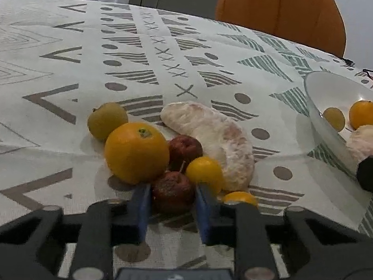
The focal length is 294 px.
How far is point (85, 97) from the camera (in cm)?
22.1
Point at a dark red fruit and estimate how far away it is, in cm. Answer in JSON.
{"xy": [173, 190], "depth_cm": 15.8}
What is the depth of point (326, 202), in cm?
20.1
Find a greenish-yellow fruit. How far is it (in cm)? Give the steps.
Location: (107, 120)
Endpoints: (90, 133), (121, 106)
Span in the image = √((121 - 90)² + (133 - 106)²) = 41 px
True span ≈ 2.8 cm
Depth = focal length × true span / span in the image = 294 × 2.8 / 41 = 20.1 cm
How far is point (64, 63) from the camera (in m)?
0.260
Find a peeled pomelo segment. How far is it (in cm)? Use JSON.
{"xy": [212, 137], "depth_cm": 21.1}
